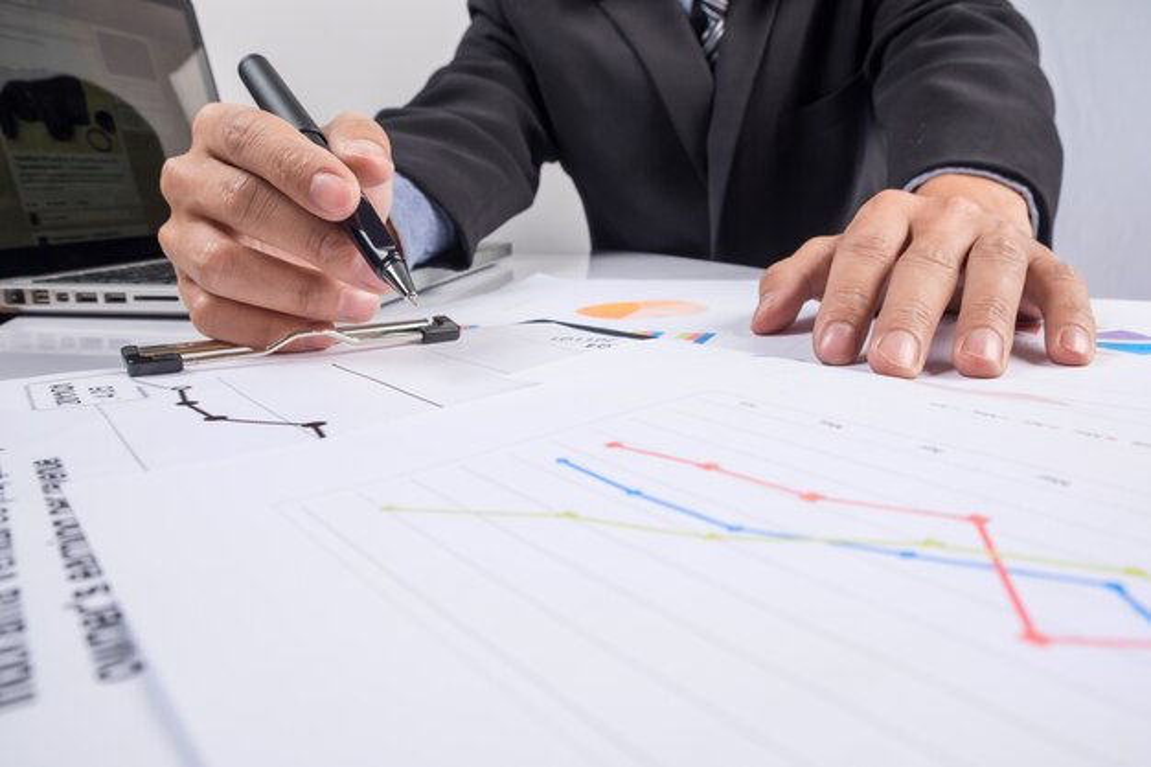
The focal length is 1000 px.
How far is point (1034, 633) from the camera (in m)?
0.207
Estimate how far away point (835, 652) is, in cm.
20.2
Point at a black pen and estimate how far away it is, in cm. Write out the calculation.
Position in the image: (364, 212)
Endpoints: (249, 56), (414, 304)
Size in the image = √((414 − 249)² + (304 − 56)²) = 298 px
Physical size ≈ 11.5 cm
Distance = focal length × physical size ÷ size in the image = 1000 × 11.5 ÷ 298 = 38.6 cm
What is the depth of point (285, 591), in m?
0.219
